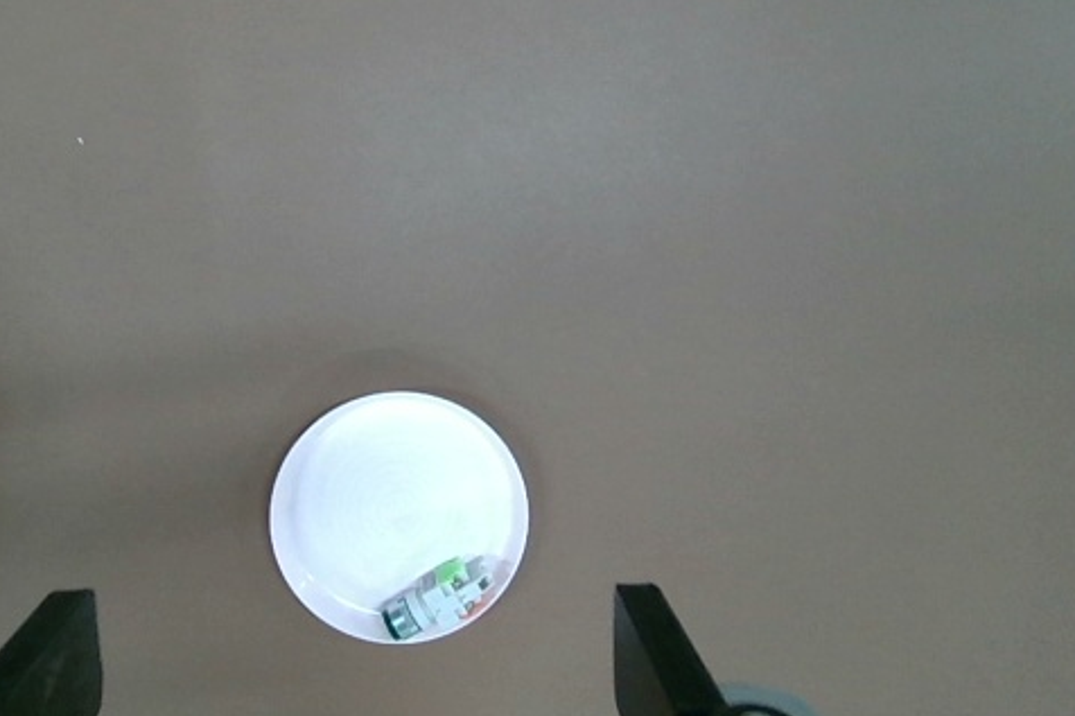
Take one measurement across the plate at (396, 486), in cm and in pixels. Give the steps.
Physical span ≈ 18.2 cm
Opposite edges: (277, 555), (519, 472)
Span in pixels = √((519 − 277)² + (555 − 472)²) = 256 px
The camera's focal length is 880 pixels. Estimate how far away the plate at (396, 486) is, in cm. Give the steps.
Distance = focal length × physical span / span in pixels = 880 × 18.2 / 256 = 62.6 cm
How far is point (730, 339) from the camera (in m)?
0.638
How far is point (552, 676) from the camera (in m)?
0.652
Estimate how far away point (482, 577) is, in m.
0.623
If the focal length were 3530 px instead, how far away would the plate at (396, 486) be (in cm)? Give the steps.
Distance = focal length × physical span / span in pixels = 3530 × 18.2 / 256 = 251.0 cm
